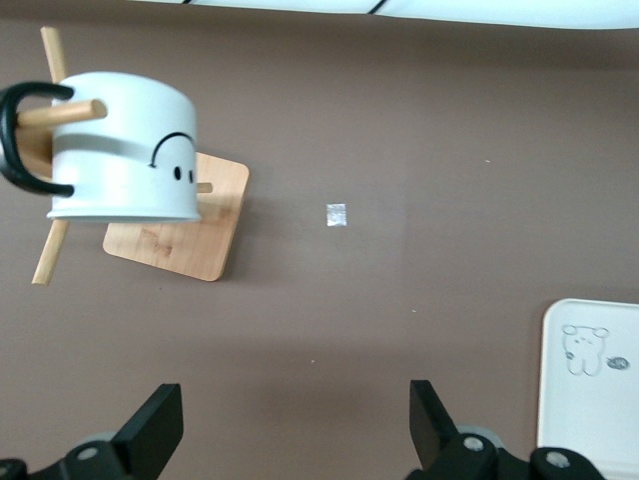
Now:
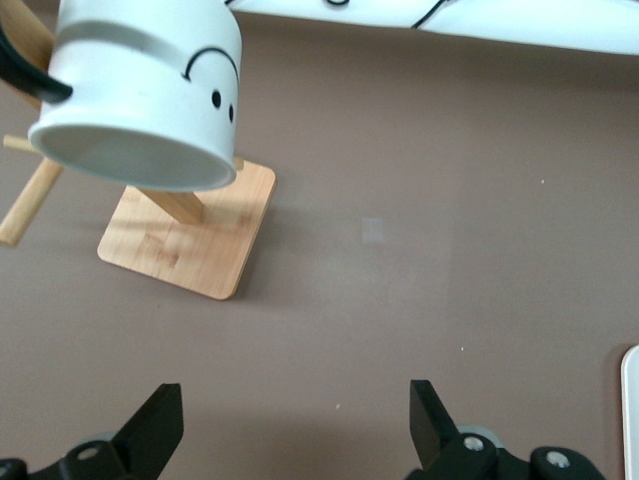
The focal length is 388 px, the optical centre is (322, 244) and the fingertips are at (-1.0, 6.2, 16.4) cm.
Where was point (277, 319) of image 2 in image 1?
[258, 294]
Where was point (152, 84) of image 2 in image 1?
[128, 178]
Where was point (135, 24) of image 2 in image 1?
[111, 135]
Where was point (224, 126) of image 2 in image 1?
[185, 191]
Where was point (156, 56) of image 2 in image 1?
[129, 156]
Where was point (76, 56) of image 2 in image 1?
[72, 162]
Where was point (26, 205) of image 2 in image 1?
[50, 254]
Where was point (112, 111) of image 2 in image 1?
[103, 203]
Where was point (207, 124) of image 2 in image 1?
[172, 195]
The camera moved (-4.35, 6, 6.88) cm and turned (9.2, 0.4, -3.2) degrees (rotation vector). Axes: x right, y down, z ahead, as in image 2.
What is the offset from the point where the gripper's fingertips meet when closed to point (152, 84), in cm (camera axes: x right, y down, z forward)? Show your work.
Match in image 1: (128, 178)
Lens distortion: small
Without the rotation = (128, 178) rotated by (-9.2, -0.4, 3.2) degrees = (130, 230)
Disparity in y = 230 − 84 = 146 px
Pixels from centre = 230 − 244 = -14 px
Depth = (focal length × move down − pixels from centre × move ahead) / disparity = (388 × 6 − (-14) × 6.88) / 146 = (2328 − (-96.32)) / 146 = 2424.32 / 146 = 16.6 cm
Right of the camera = (x − centre x) × depth / focal length = (152 − 322) × 16.6 / 388 = -7.3 cm
Down from the camera = (y − centre y) × depth / focal length = (84 − 244) × 16.6 / 388 = -6.8 cm
From the fingertips = (right, down, depth) − fingertips = (-7.3, -6.8, 16.6) − (-1.0, 6.2, 16.4) = (-6.3, -13.0, 0.2) cm
Would closing now pinch that exact spot? no
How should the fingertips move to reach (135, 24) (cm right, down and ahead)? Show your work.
Match in image 1: (111, 135)
Lens distortion: small
Without the rotation = (111, 135) rotated by (-9.2, -0.4, 3.2) degrees = (119, 188)
Disparity in y = 188 − 24 = 164 px
Pixels from centre = 188 − 244 = -56 px
Depth = (focal length × move down − pixels from centre × move ahead) / disparity = (388 × 6 − (-56) × 6.88) / 164 = (2328 − (-385.28)) / 164 = 2713.28 / 164 = 16.5 cm
Right of the camera = (x − centre x) × depth / focal length = (135 − 322) × 16.5 / 388 = -8.0 cm
Down from the camera = (y − centre y) × depth / focal length = (24 − 244) × 16.5 / 388 = -9.4 cm
From the fingertips = (right, down, depth) − fingertips = (-8.0, -9.4, 16.5) − (-1.0, 6.2, 16.4) = (-7.0, -15.6, 0.1) cm
Would closing now pinch that exact spot? no
